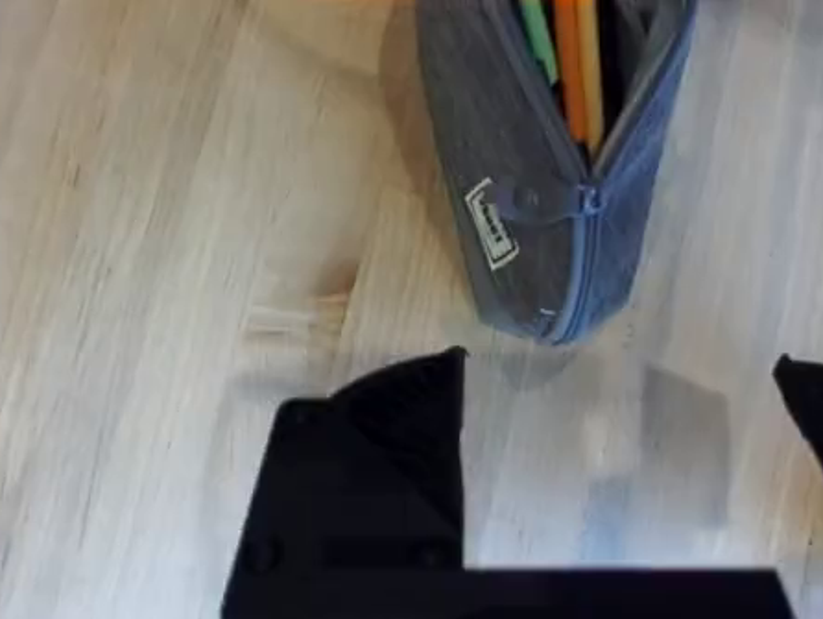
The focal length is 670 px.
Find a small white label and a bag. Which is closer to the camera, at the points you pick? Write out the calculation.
Small white label: at (500, 246), depth ≈ 29.6 cm
Bag: at (550, 211), depth ≈ 26.0 cm
Depths: 26.0 < 29.6
Closer: bag
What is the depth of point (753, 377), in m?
0.339
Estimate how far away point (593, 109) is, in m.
0.306
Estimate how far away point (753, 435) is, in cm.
33.6
